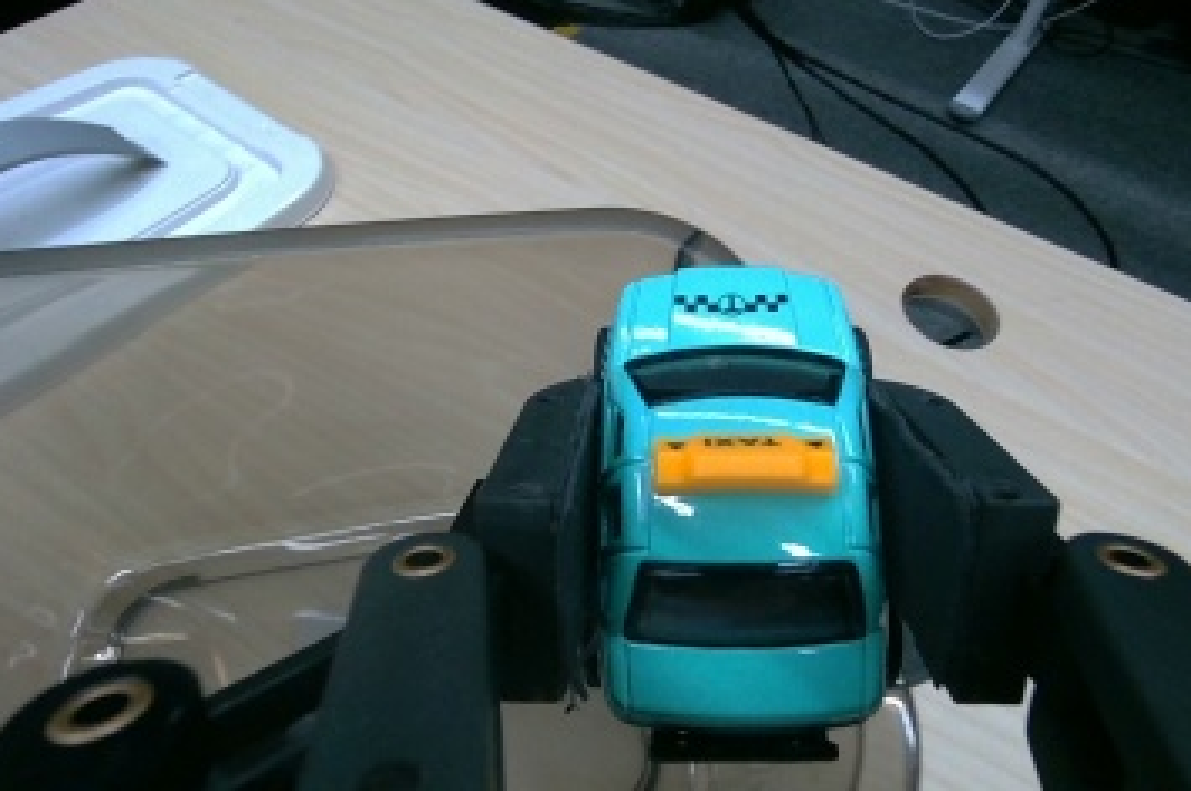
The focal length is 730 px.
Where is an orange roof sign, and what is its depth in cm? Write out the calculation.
Location: (743, 460)
Endpoints: (655, 464), (837, 464)
Apparent size = 837 − 655 = 182 px
True size ≈ 2.1 cm
Depth = focal length × true size ÷ apparent size = 730 × 2.1 ÷ 182 = 8.4 cm
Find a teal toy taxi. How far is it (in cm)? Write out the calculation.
Location: (739, 541)
Endpoints: (602, 500), (874, 495)
Apparent size = √((874 − 602)² + (500 − 495)²) = 272 px
True size ≈ 3.2 cm
Depth = focal length × true size ÷ apparent size = 730 × 3.2 ÷ 272 = 8.6 cm
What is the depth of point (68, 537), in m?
0.262
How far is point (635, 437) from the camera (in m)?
0.089
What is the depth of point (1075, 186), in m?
1.495
